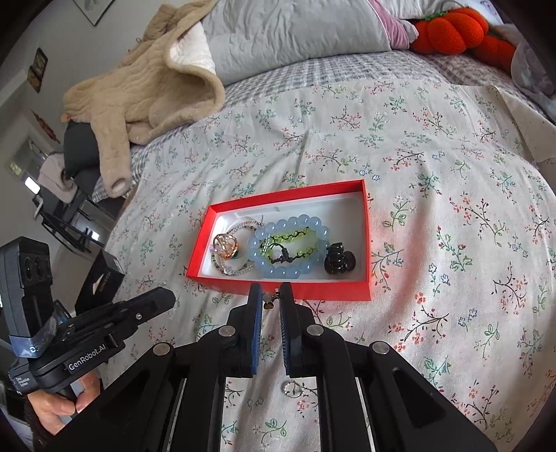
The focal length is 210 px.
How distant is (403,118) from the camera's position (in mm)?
271

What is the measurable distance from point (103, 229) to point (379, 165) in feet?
9.823

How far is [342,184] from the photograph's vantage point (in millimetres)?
177

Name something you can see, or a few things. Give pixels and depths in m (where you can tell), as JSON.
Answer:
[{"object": "bedspread", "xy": [452, 209], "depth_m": 0.168}, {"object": "clear strand", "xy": [229, 269]}, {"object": "amber pendant", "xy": [225, 245], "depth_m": 0.219}, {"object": "small dangling charm", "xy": [268, 303]}, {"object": "green cord bracelet", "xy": [292, 243]}, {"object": "red box", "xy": [365, 223], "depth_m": 0.155}]

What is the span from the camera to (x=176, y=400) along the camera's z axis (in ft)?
0.165

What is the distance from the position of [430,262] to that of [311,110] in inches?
12.90

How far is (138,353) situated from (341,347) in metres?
0.316

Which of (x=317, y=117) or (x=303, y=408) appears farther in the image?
(x=317, y=117)

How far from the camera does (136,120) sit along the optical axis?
75.7 centimetres

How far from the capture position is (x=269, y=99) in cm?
38.3

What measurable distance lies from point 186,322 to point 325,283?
199mm

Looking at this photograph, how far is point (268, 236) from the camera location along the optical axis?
20.3cm

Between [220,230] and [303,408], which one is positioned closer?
[303,408]

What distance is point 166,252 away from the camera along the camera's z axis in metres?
0.328

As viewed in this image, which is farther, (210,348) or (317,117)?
(317,117)

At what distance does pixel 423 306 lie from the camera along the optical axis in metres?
0.142

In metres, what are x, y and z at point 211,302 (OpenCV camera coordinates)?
(-0.074, 0.082, 0.245)

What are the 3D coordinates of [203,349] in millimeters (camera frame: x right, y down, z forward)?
(-24, 41, 65)
